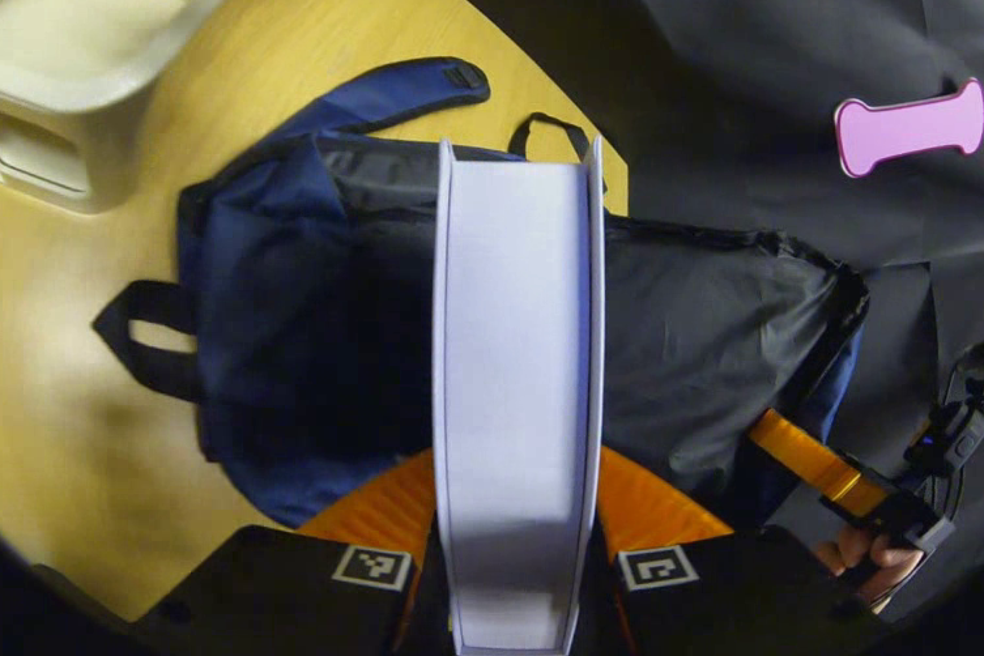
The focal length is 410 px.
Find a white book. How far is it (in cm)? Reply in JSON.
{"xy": [515, 346], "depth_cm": 9.8}
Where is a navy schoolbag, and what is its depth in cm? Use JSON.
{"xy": [292, 322], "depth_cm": 20.8}
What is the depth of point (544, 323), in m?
0.10
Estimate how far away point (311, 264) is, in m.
0.21
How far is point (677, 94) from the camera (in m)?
0.43
